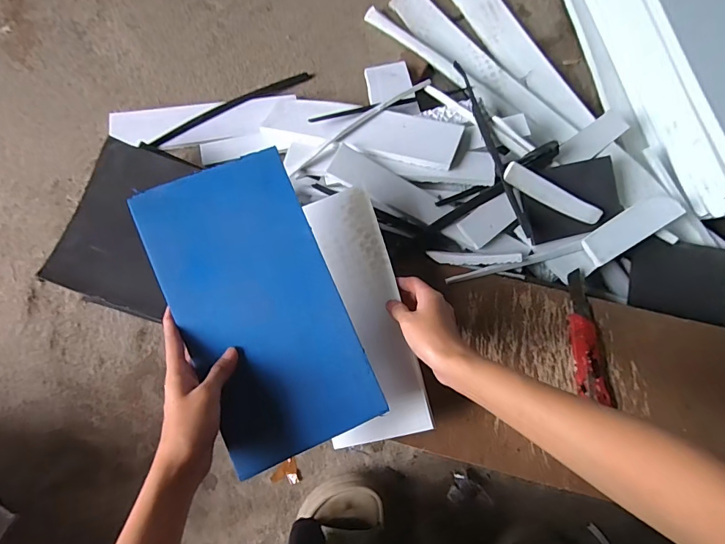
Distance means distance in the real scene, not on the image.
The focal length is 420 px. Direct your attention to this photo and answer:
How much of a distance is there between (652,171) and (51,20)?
3.190ft

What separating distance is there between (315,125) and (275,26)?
0.272 m

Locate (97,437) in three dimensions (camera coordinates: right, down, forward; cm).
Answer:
(-34.0, 21.2, 51.9)

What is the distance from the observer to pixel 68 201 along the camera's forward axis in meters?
0.614

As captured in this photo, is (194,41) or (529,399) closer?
(529,399)

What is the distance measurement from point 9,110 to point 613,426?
35.58 inches

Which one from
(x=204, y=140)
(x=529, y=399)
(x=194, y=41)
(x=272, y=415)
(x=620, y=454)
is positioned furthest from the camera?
(x=194, y=41)

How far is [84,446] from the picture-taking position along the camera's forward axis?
20.32 inches

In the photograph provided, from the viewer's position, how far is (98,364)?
1.810 feet

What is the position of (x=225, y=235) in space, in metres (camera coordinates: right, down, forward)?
(-0.133, -0.035, 0.405)

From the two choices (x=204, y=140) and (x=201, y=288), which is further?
(x=204, y=140)

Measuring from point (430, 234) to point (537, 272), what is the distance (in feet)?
0.510

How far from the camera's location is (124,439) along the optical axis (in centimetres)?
52.5

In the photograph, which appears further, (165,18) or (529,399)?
(165,18)

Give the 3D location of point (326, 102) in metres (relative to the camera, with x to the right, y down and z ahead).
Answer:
(-0.054, -0.257, 0.644)

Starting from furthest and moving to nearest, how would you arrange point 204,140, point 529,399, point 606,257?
point 204,140
point 606,257
point 529,399

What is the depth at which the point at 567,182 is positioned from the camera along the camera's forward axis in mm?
559

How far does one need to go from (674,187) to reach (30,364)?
0.889 metres

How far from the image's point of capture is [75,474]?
505mm

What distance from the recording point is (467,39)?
2.243 ft

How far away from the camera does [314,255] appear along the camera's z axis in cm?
41.5

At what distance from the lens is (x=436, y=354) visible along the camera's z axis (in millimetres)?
368

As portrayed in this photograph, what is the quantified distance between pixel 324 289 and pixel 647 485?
0.944 ft
